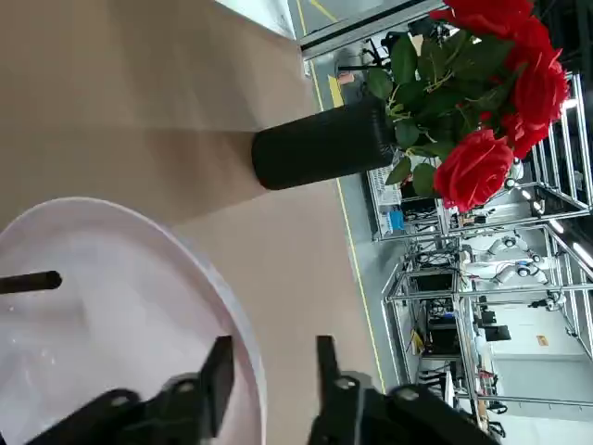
Q1. Give the 3D coordinates of the black vase relative to the camera origin, in centimeters, with the axis convention x right, y down, z forward.
A1. (6.6, -10.9, 46.1)

